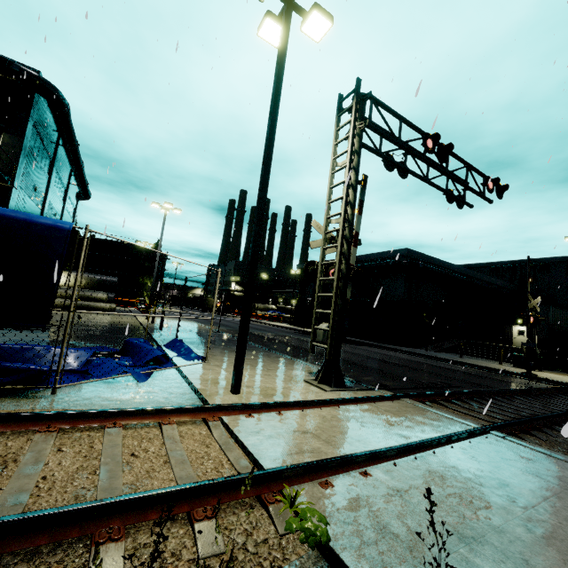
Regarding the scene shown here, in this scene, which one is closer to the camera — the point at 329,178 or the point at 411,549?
the point at 411,549

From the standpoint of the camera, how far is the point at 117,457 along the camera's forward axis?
11.0 feet

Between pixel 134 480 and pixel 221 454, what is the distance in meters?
1.11

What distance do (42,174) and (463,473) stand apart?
1207 inches

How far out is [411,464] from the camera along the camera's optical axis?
13.1 feet

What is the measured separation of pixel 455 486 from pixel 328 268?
6.80 metres

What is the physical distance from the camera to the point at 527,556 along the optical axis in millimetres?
2531

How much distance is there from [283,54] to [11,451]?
356 inches

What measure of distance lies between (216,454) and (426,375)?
13087mm

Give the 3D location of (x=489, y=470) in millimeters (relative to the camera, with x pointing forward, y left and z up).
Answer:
(4102, -2967, -2698)

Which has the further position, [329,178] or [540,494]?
[329,178]

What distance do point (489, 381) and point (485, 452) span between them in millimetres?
12692

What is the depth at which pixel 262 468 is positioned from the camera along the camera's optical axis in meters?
3.48

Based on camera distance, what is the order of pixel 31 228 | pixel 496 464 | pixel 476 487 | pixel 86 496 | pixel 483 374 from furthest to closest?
pixel 483 374, pixel 31 228, pixel 496 464, pixel 476 487, pixel 86 496

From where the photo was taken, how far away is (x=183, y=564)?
2139 millimetres

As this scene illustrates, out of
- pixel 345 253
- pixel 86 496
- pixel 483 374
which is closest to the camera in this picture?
pixel 86 496

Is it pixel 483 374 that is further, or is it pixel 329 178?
pixel 483 374

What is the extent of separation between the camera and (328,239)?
349 inches

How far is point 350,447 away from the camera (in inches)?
169

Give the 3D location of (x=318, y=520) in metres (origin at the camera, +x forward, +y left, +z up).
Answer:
(2.43, -0.29, -2.02)

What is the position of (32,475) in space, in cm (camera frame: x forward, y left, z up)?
(285, 252, -192)

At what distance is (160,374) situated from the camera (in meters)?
7.56

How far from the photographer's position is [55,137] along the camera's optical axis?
78.9ft
